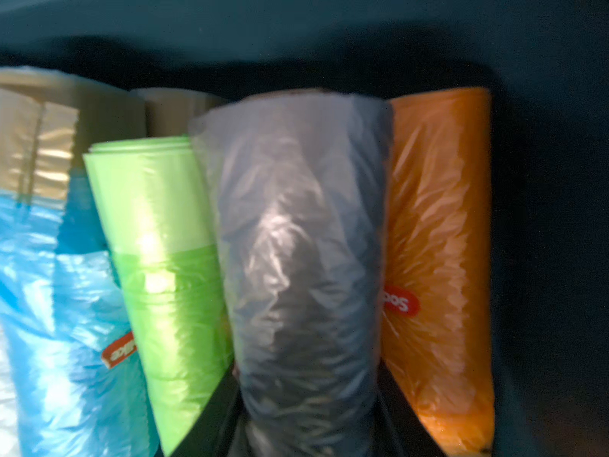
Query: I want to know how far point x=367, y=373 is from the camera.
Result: Looks like 0.059 m.
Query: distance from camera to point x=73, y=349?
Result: Roughly 0.081 m from the viewpoint.
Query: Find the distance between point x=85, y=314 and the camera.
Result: Point x=85, y=314 sits about 0.080 m away.
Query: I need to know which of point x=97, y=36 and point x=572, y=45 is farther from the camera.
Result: Point x=97, y=36 is the farther one.
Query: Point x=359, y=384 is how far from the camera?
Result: Close to 0.058 m.
